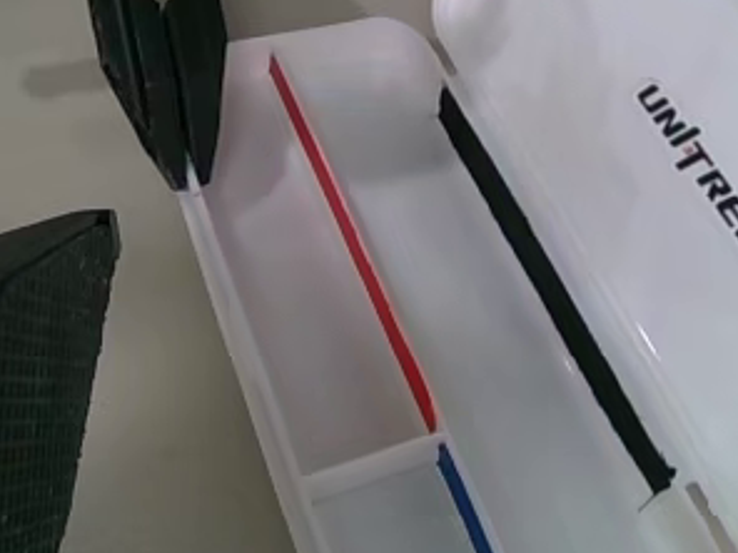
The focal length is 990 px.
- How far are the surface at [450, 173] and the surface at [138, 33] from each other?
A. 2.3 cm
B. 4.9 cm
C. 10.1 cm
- C
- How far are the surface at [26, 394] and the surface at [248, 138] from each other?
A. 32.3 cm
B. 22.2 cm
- B
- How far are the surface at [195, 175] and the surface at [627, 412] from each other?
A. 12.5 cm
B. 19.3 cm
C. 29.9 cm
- A
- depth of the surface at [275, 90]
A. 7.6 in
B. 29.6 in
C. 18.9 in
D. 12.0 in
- D
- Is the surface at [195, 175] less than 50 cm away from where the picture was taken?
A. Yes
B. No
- A
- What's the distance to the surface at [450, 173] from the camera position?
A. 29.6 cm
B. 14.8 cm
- A
